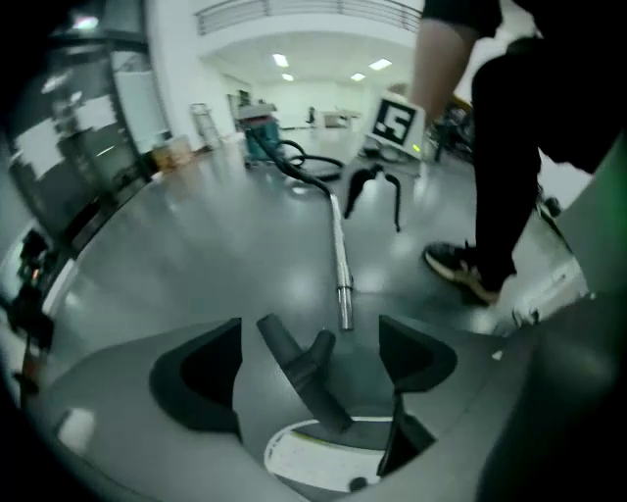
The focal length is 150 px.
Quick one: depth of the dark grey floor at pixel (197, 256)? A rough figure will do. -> Maybe 467 millimeters.
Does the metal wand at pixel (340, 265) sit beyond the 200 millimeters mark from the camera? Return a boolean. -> True
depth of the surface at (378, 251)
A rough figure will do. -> I'd estimate 470 millimeters.
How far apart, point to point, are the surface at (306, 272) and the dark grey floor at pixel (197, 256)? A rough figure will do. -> I get 415 millimeters.
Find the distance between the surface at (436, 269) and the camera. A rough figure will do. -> Looks like 393 millimeters.
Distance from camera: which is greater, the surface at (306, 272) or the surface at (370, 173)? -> The surface at (306, 272), I'd say.
